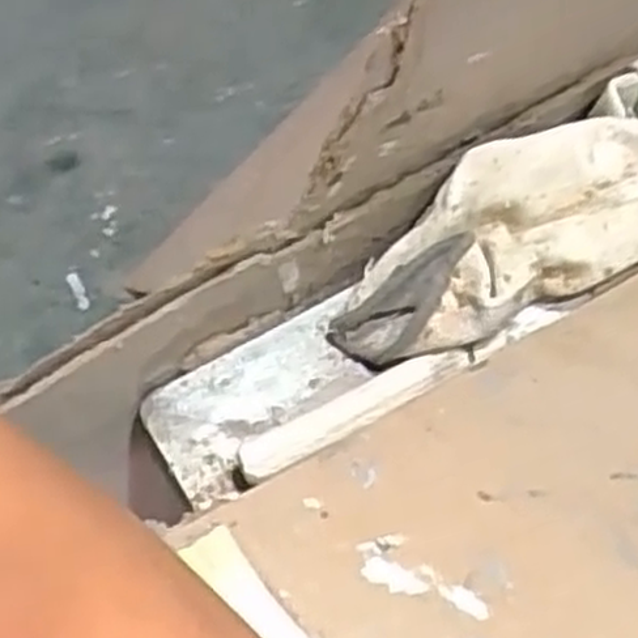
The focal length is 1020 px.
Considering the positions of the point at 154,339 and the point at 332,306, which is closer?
the point at 154,339

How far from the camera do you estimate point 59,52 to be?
1.423m

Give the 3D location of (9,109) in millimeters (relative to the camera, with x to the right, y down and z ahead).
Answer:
(-419, -285, 1371)

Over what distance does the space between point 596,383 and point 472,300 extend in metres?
0.049

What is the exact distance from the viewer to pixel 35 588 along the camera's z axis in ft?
0.548

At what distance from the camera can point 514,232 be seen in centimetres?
36.8

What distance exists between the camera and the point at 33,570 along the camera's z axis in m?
0.167

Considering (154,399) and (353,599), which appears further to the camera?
(154,399)

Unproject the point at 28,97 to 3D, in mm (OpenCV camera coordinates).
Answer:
(-399, -304, 1385)

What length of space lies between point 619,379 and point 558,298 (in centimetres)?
3.7

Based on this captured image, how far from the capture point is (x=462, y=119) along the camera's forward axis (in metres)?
0.364

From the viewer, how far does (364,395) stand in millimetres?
343

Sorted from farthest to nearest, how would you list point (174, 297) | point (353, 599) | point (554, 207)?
1. point (554, 207)
2. point (174, 297)
3. point (353, 599)

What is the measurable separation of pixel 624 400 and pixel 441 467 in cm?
6.7

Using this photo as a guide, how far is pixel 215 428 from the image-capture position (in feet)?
1.160

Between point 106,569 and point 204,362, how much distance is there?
19.1 centimetres

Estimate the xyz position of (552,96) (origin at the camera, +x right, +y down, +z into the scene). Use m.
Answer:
(0.089, -0.086, 0.395)

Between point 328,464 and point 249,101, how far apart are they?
1.100 m

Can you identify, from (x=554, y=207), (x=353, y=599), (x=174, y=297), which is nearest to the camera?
(x=353, y=599)

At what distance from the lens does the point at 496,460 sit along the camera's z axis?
31.8cm

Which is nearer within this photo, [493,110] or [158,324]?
[158,324]

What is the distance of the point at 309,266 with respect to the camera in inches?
14.44
